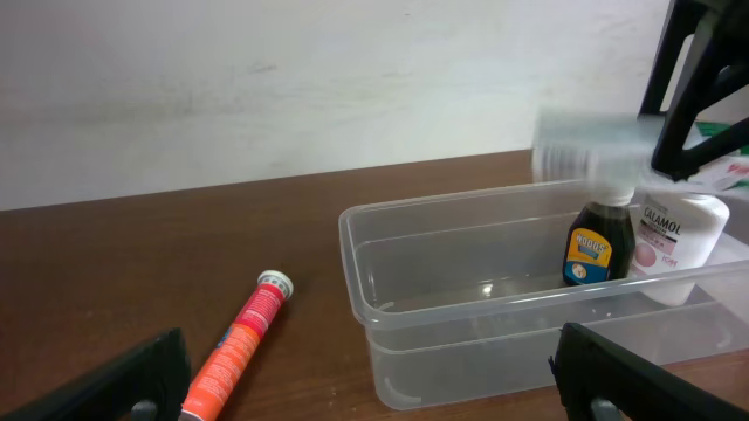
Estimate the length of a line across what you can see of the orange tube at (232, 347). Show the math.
Physical size ≈ 2.6 cm
Opposite edges: (221, 341), (250, 358)
Size in the image = sqrt((250 - 221)^2 + (358 - 341)^2) = 34 px
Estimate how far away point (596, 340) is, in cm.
8.1
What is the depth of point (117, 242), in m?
0.48
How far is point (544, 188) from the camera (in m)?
0.33
